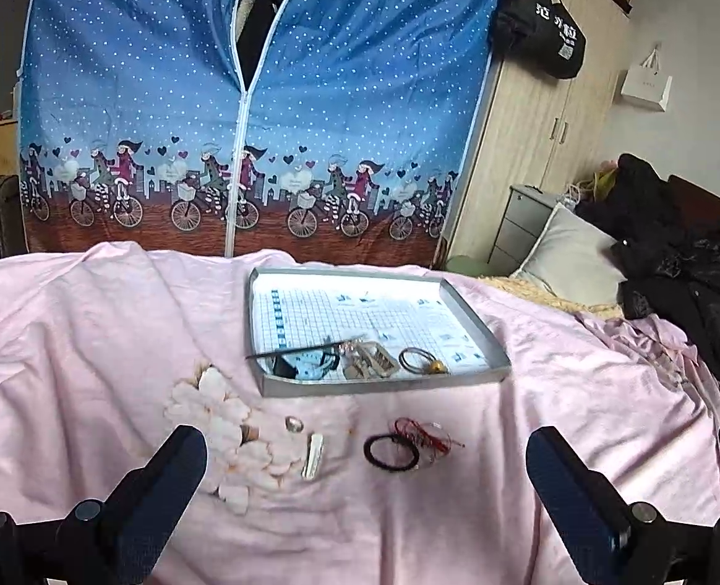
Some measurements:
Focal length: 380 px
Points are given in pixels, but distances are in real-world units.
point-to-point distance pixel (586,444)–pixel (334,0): 121.8cm
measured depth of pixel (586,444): 41.8cm
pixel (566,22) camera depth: 93.8cm
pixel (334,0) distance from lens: 87.4cm
